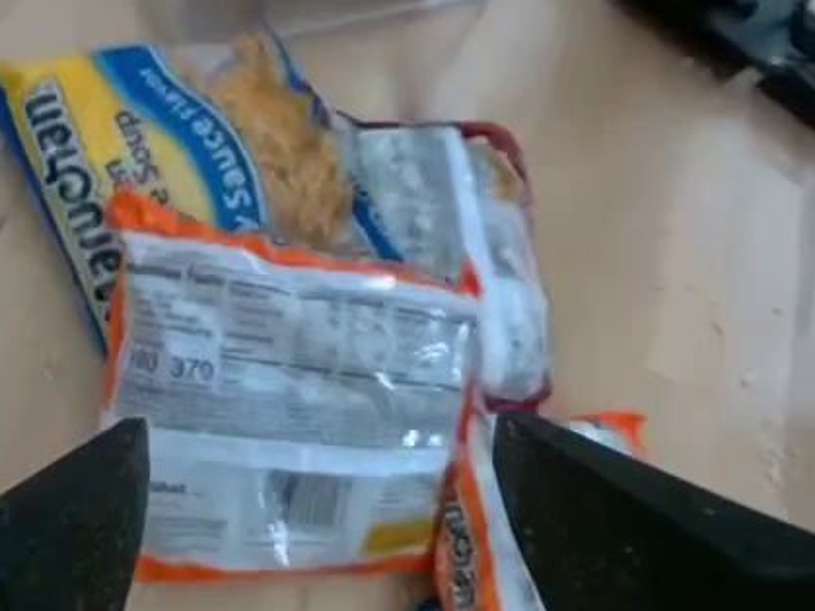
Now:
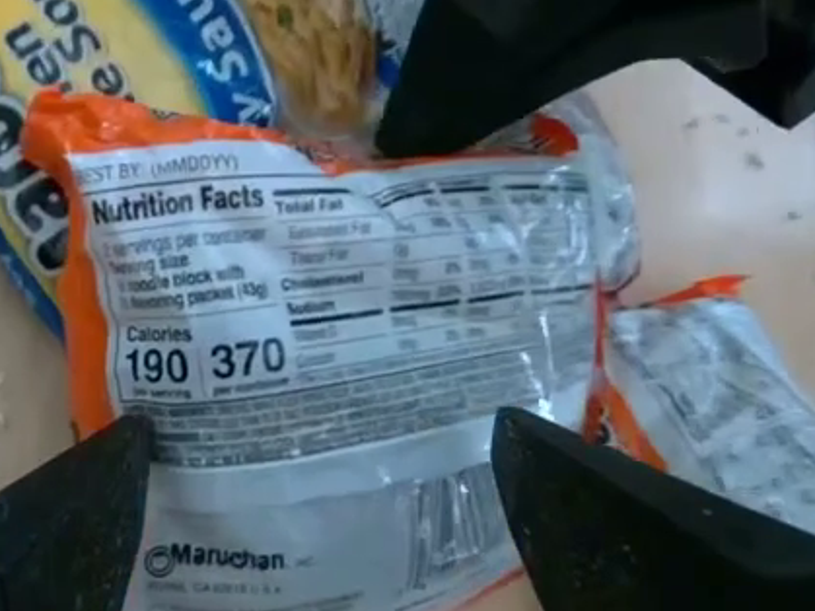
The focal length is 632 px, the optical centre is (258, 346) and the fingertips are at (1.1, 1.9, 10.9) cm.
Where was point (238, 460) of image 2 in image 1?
[170, 426]
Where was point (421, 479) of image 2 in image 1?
[274, 470]
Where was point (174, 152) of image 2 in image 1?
[180, 245]
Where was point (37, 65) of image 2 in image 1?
[120, 183]
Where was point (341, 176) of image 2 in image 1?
[276, 279]
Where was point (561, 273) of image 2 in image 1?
[418, 372]
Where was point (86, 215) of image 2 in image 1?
[124, 270]
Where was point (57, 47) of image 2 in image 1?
[133, 175]
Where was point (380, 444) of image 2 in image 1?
[255, 442]
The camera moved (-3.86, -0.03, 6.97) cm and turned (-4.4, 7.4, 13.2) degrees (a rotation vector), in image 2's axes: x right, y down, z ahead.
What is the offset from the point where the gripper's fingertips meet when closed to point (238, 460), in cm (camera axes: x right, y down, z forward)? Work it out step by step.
In image 1: (170, 426)
Lens distortion: small
Without the rotation = (170, 426) rotated by (4.4, -7.4, -13.2) degrees = (102, 407)
Shift in x = 102 − 238 = -136 px
Pixels from centre = 102 − 258 = -156 px
Depth = (focal length × move right − pixels from centre × move ahead) / shift = (632 × (-3.86) − (-156) × 6.97) / (-136) = (-2439.52 − (-1087.32)) / (-136) = -1352.2 / (-136) = 9.9 cm
Right of the camera = (x − centre x) × depth / focal length = (238 − 258) × 9.9 / 632 = -0.3 cm
Down from the camera = (y − centre y) × depth / focal length = (460 − 346) × 9.9 / 632 = 1.8 cm
From the fingertips = (right, down, depth) − fingertips = (-0.3, 1.8, 9.9) − (1.1, 1.9, 10.9) = (-1.4, -0.1, -1.0) cm
Would the fingertips close on that exact spot? yes
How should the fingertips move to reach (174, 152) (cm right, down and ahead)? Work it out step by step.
In image 1: (180, 245)
Lens distortion: small
Without the rotation = (180, 245) rotated by (4.4, -7.4, -13.2) degrees = (66, 223)
Shift in x = 66 − 174 = -108 px
Pixels from centre = 66 − 258 = -192 px
Depth = (focal length × move right − pixels from centre × move ahead) / shift = (632 × (-3.86) − (-192) × 6.97) / (-108) = (-2439.52 − (-1338.24)) / (-108) = -1101.28 / (-108) = 10.2 cm
Right of the camera = (x − centre x) × depth / focal length = (174 − 258) × 10.2 / 632 = -1.4 cm
Down from the camera = (y − centre y) × depth / focal length = (152 − 346) × 10.2 / 632 = -3.1 cm
From the fingertips = (right, down, depth) − fingertips = (-1.4, -3.1, 10.2) − (1.1, 1.9, 10.9) = (-2.5, -5.0, -0.7) cm
Would the fingertips close on that exact spot? no
